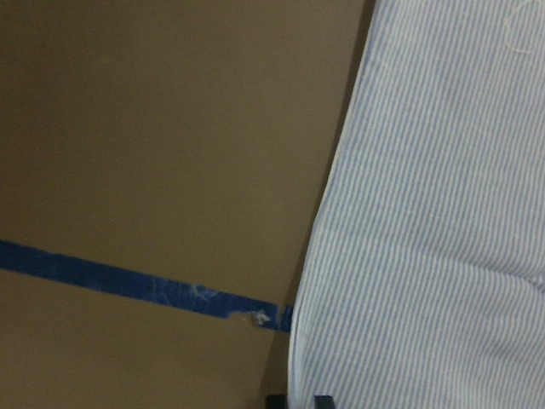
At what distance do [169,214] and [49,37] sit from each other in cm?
7.8

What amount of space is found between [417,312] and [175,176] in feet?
0.374

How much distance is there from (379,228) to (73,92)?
13.1 centimetres

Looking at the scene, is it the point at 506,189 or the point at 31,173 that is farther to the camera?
the point at 506,189

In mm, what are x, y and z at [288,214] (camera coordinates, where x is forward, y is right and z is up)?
(160, 6, -3)

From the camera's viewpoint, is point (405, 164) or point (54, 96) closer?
point (54, 96)

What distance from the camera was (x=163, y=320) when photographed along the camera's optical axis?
0.496 ft

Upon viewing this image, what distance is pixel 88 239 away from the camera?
0.481ft

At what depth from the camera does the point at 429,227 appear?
0.170 metres

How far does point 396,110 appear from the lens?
6.63 inches

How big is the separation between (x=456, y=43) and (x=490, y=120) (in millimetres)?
38

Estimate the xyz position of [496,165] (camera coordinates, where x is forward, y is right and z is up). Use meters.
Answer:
(0.177, 0.100, 0.018)

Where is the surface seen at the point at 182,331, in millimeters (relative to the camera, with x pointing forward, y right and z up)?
(152, -35, -48)

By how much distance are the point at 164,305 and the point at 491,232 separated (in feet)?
0.462

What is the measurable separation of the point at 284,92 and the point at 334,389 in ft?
0.399

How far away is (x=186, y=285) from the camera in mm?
153

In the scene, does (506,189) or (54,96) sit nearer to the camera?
(54,96)

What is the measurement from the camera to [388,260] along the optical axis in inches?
6.55

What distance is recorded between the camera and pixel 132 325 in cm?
14.9

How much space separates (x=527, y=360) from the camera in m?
0.176

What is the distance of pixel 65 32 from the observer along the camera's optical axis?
145 millimetres
